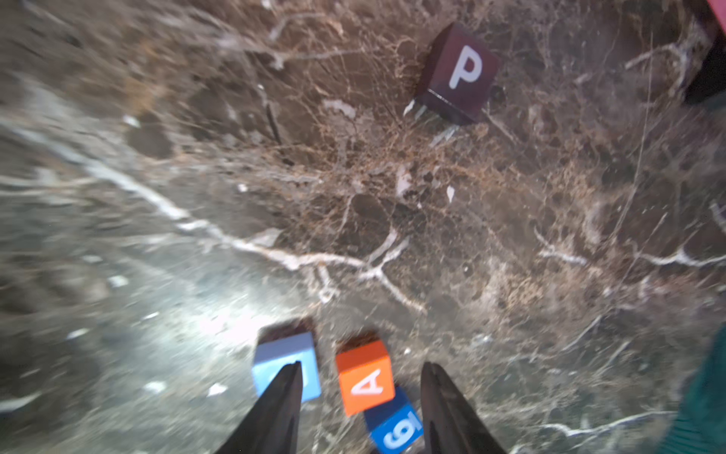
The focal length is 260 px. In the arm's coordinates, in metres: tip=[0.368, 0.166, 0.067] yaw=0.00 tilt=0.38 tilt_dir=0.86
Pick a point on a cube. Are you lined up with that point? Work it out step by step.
Cube: at (394, 424)
Going straight down, the gripper lands at: (338, 310)
Error right in the image ≈ 0.033 m
Error up in the image ≈ -0.069 m
Image right, in the arm's axes = (cos(yaw), sin(yaw)) = (cos(0.00), sin(0.00)) = (1.000, 0.000)
Image up, in the arm's axes = (-sin(yaw), cos(yaw)) = (0.000, 1.000)
Move = error right · image right + error up · image up = 0.033 · (1.000, 0.000) + (-0.069) · (0.000, 1.000) = (0.033, -0.069) m
Target = tip + move = (0.368, 0.166) + (0.033, -0.069) = (0.401, 0.097) m
Distance to move = √(0.033² + (-0.069)²) = 0.076 m
Lined up (within 0.02 m)? 0.076 ≥ 0.02, so no
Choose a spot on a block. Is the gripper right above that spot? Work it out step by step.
Block: at (364, 364)
Going straight down, the gripper lands at: (338, 310)
Error right in the image ≈ 0.012 m
Error up in the image ≈ -0.025 m
Image right, in the arm's axes = (cos(yaw), sin(yaw)) = (cos(0.00), sin(0.00)) = (1.000, 0.000)
Image up, in the arm's axes = (-sin(yaw), cos(yaw)) = (0.000, 1.000)
Move = error right · image right + error up · image up = 0.012 · (1.000, 0.000) + (-0.025) · (0.000, 1.000) = (0.012, -0.025) m
Target = tip + move = (0.368, 0.166) + (0.012, -0.025) = (0.380, 0.141) m
Distance to move = √(0.012² + (-0.025)²) = 0.028 m
Lined up (within 0.02 m)? 0.028 ≥ 0.02, so no
